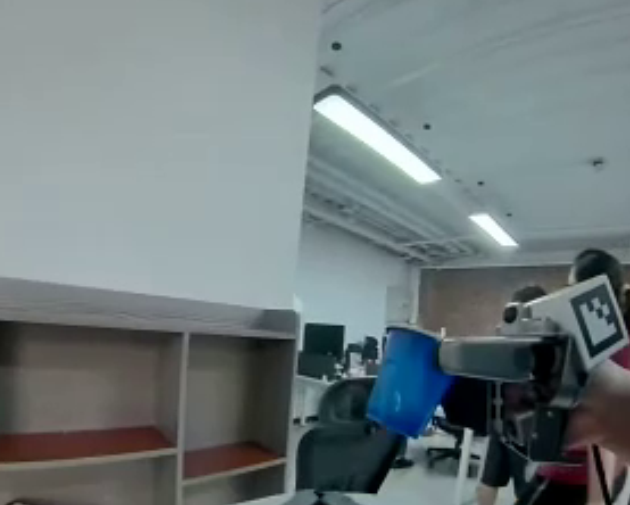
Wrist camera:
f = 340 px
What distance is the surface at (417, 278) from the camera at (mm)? Approximately 4947 mm.
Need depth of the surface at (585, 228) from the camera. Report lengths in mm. Somewhere near 3766 mm.
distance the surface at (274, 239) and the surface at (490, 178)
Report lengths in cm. About 302.2 cm.
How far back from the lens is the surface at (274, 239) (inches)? 34.3 in or so.
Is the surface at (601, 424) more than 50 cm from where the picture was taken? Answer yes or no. No.
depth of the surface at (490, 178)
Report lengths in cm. Looks like 319.3 cm.
